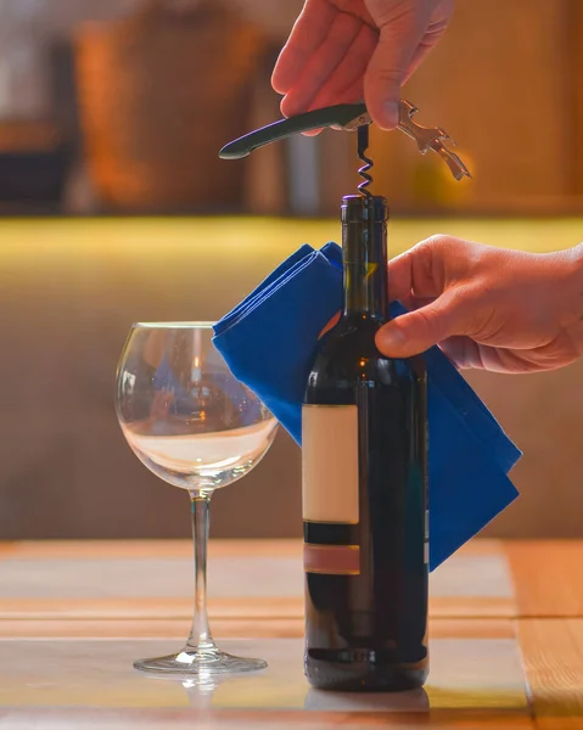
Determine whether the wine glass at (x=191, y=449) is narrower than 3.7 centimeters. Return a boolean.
false

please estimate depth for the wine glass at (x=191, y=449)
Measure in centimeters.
The wine glass at (x=191, y=449) sits about 114.9 centimeters away.

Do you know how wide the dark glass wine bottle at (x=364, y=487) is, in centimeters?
The dark glass wine bottle at (x=364, y=487): about 7.0 centimeters.

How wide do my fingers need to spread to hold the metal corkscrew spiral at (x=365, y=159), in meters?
That'd be about 0.008 meters.

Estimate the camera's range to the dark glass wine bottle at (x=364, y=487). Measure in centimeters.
Roughly 104.8 centimeters from the viewpoint.

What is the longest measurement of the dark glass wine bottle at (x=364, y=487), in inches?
About 11.2 inches, I think.

